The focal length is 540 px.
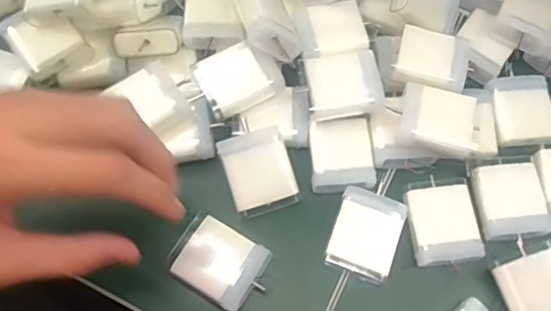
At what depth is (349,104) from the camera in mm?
347

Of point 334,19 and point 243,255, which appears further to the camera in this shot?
point 334,19

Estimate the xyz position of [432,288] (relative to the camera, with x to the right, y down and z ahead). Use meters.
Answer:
(0.099, 0.084, 0.340)

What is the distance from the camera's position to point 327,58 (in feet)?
1.173

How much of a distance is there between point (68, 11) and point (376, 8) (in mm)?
215

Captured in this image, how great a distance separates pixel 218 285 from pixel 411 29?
21.2cm

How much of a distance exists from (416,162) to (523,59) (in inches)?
4.67

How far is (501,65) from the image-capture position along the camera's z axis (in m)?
0.379

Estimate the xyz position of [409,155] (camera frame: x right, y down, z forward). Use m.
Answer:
(0.088, 0.000, 0.351)

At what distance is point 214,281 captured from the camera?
12.65 inches

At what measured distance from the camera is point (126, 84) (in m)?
0.354

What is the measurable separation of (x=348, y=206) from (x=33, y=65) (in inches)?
8.89

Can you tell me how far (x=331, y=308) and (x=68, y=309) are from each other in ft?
1.141

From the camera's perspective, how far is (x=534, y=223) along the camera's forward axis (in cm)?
33.7

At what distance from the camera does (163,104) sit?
1.130 feet

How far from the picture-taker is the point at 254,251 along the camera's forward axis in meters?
0.328

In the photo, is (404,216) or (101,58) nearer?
(404,216)

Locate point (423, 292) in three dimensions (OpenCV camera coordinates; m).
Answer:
(0.093, 0.086, 0.341)

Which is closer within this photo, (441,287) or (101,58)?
(441,287)

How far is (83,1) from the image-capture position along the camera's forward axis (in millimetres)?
351

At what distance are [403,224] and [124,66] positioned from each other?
21.7cm
